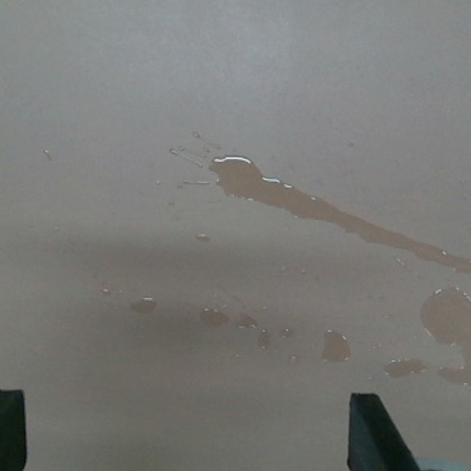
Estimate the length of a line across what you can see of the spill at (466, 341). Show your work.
Physical size: about 10.4 cm
Endpoints: (462, 293), (470, 385)
Size in pixels = sqrt((470 - 462)^2 + (385 - 293)^2) = 92 px
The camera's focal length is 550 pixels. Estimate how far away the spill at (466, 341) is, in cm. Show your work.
Depth = focal length * physical size / size in pixels = 550 * 10.4 / 92 = 62.2 cm
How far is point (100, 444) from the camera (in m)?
0.601
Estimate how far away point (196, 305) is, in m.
0.582
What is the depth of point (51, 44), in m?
0.546
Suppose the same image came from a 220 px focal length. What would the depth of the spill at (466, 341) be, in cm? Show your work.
Depth = focal length * physical size / size in pixels = 220 * 10.4 / 92 = 24.9 cm
